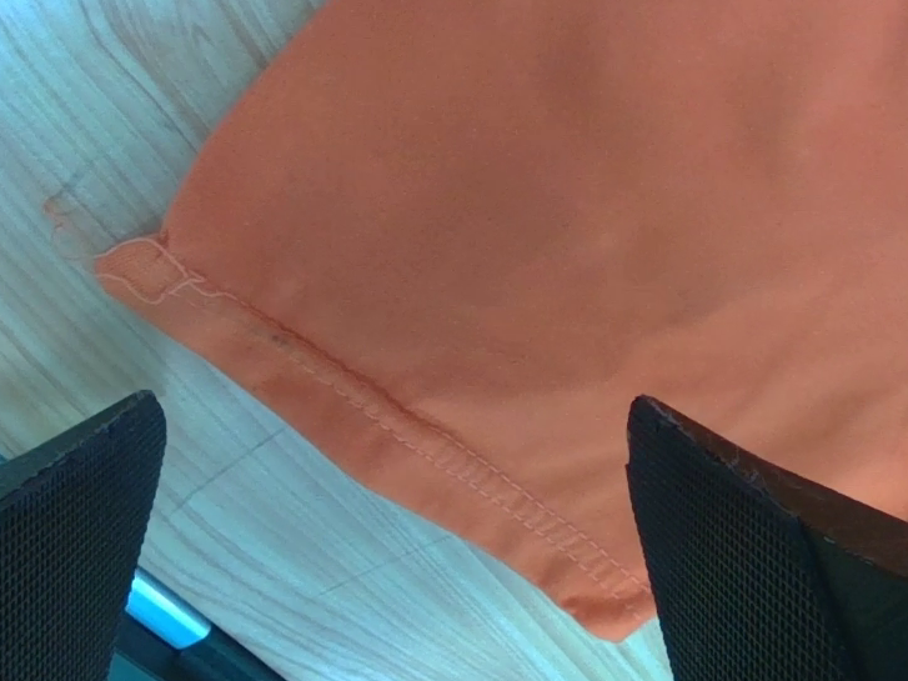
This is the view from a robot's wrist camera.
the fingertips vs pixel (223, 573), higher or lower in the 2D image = higher
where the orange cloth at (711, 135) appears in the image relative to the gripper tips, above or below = above
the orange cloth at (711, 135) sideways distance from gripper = right: 2 inches
